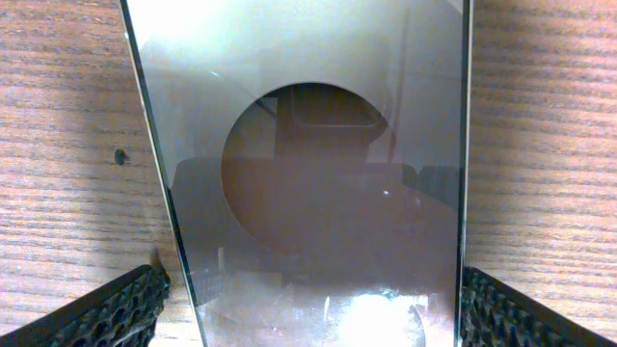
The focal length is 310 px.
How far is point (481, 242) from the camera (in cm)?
9.5
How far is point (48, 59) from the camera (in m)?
0.079
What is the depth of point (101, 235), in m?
0.093
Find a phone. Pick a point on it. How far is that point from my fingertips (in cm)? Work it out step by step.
Where the fingertips would meet: pixel (307, 284), depth ≈ 9.5 cm
Phone: pixel (305, 93), depth ≈ 8.1 cm
Ahead = object depth - fingertip depth = 8.1 - 9.5 = -1.4 cm
Right of the fingertips ≈ -0.1 cm
Down from the fingertips ≈ -5.5 cm
Straight-line distance = √(ahead² + right² + down²) = √((-1.4)² + (-0.1)² + (-5.5)²) = 5.7 cm
